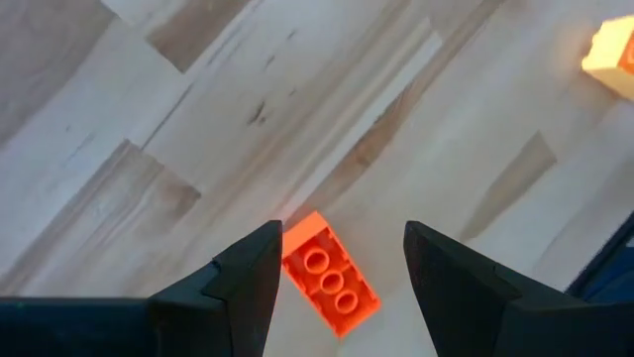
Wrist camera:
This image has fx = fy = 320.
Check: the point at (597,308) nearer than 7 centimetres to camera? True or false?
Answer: true
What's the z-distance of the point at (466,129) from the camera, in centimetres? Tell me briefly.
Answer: The z-distance from the camera to the point at (466,129) is 20.1 centimetres.
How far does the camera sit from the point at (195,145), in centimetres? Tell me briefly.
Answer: Seen from the camera, the point at (195,145) lies at a depth of 15.8 centimetres.
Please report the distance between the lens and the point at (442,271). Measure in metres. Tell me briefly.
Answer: From the viewpoint of this photo, the point at (442,271) is 0.081 metres away.
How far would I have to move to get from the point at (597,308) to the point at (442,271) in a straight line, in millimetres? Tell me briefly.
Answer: Between the point at (597,308) and the point at (442,271), the distance is 39 millimetres.
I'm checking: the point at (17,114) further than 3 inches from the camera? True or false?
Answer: true
